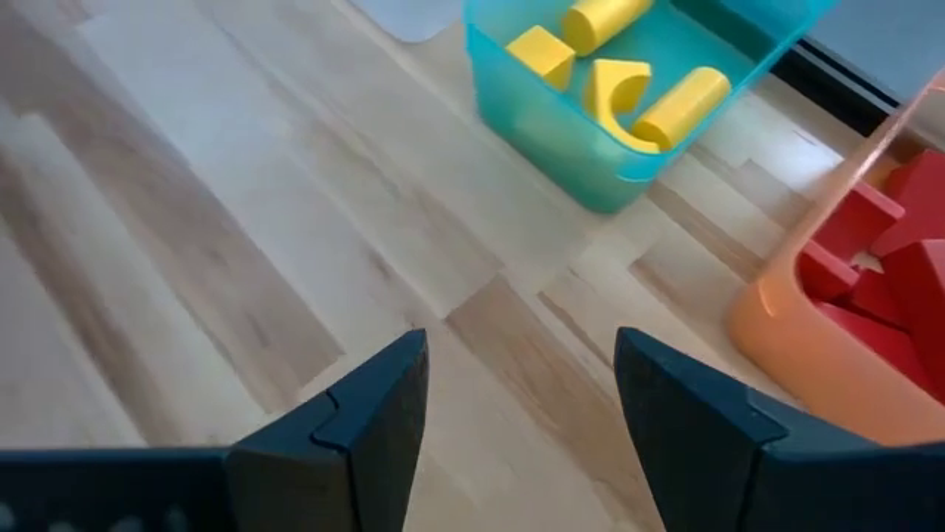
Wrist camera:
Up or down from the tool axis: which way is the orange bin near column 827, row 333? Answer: down
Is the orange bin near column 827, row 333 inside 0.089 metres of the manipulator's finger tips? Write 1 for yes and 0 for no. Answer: 0
